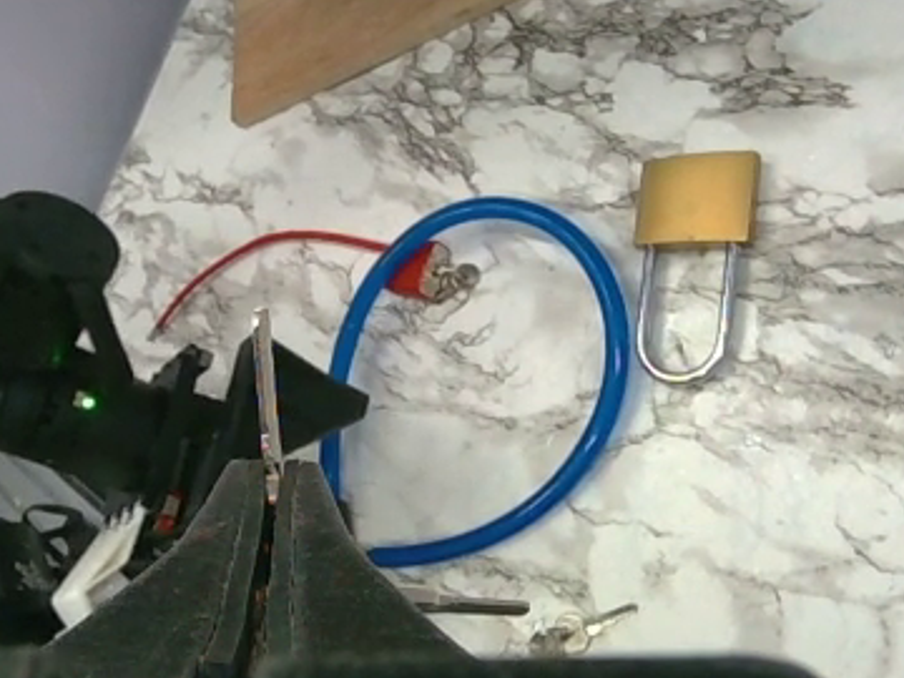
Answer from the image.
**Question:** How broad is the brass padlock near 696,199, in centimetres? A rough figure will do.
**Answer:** About 5 centimetres.

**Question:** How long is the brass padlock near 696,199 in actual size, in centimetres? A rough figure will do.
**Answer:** I'd say 11 centimetres.

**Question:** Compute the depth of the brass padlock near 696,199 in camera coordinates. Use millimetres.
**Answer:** Roughly 480 millimetres.

